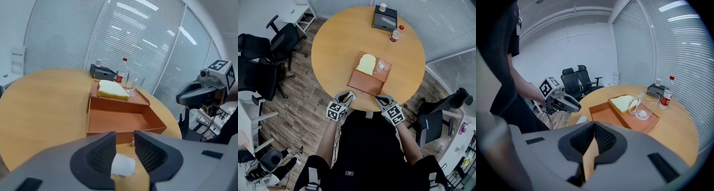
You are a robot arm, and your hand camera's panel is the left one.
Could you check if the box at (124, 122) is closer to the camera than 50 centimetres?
Yes
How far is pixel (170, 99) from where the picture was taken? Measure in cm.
Approx. 135.9 centimetres
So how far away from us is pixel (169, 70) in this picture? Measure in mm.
Approx. 1073 millimetres
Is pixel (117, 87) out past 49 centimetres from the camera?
No
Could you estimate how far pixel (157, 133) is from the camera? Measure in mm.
Approx. 225 millimetres
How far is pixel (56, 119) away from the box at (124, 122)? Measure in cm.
Approx. 21.7 centimetres
